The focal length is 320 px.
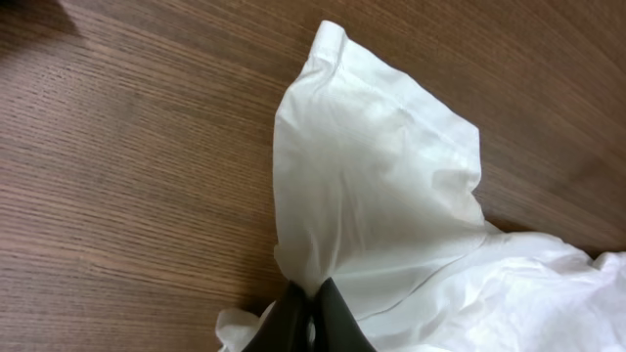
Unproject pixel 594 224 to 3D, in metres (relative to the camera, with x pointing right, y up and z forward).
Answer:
(0.293, -0.050, 0.328)

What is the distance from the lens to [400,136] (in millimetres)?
222

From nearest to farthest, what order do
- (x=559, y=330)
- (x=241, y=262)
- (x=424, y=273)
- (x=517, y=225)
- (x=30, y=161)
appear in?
(x=30, y=161) < (x=241, y=262) < (x=424, y=273) < (x=517, y=225) < (x=559, y=330)

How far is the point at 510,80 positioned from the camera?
25.4 centimetres

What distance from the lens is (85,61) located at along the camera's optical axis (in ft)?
0.51

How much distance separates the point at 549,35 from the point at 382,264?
0.23 metres

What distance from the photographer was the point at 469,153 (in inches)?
9.71

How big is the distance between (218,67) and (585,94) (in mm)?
323

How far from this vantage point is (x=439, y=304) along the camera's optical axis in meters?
0.26

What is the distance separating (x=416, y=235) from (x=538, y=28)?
0.20m

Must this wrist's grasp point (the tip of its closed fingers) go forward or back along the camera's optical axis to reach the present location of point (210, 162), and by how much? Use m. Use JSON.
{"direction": "forward", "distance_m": 0.090}

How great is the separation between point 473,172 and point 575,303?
0.728 feet

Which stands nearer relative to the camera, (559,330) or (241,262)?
(241,262)

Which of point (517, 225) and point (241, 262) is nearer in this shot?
point (241, 262)

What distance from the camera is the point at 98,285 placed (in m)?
0.17

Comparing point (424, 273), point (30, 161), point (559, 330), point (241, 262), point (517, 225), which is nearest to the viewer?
point (30, 161)

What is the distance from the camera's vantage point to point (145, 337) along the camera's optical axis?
0.19m

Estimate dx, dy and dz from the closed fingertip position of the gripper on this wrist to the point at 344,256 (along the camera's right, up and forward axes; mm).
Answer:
(23, -23, 130)

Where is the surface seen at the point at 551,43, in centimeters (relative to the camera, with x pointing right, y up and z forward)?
(19.9, 11.1, 26.3)

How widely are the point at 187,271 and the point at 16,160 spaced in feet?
0.33

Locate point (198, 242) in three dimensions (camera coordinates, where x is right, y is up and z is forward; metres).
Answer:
(-0.069, -0.039, 0.190)

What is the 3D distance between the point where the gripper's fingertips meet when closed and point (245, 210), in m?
0.11

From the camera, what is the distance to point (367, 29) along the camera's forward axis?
0.669 feet

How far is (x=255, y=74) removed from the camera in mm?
185

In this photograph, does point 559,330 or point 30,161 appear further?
point 559,330

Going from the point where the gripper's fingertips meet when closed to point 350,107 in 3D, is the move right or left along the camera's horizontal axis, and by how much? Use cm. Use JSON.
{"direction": "right", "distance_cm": 2.5}
